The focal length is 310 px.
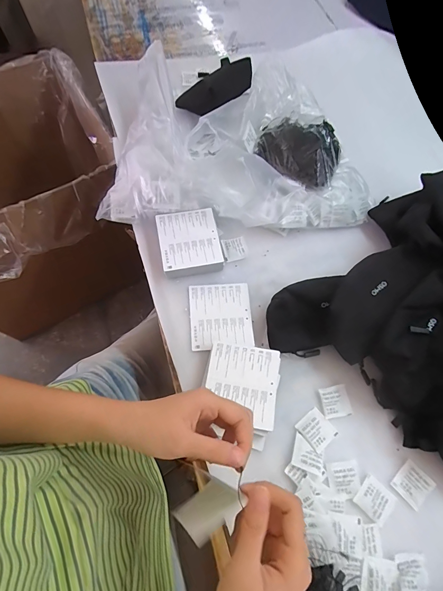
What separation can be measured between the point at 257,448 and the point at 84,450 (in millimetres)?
204

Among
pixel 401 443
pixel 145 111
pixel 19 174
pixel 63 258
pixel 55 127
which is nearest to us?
pixel 401 443

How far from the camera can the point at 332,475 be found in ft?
1.246

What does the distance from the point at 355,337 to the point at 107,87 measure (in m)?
0.705

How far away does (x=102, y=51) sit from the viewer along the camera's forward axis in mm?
712

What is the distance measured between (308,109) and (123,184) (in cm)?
36.6

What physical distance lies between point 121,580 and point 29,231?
0.758m

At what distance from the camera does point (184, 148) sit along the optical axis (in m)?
0.472

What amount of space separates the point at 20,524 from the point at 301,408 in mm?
315

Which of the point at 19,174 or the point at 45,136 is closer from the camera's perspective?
the point at 45,136

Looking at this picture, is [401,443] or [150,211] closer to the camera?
[401,443]

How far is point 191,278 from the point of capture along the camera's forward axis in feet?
1.576

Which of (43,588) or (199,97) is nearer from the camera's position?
(43,588)

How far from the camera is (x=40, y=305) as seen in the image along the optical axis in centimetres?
103.0

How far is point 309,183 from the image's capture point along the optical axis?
0.523 metres

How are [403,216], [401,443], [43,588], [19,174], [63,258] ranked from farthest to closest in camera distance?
[19,174] → [63,258] → [403,216] → [401,443] → [43,588]

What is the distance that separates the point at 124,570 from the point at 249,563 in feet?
0.572

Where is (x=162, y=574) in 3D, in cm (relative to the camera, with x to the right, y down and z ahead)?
(-7.0, 33.3, 36.9)

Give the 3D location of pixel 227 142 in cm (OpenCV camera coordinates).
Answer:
(0.9, -21.9, 44.4)

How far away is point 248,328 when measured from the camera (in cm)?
45.3

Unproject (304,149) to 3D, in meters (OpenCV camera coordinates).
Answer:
(0.136, -0.238, 0.507)

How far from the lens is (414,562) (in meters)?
0.351

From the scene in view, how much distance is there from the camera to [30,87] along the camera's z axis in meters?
0.932
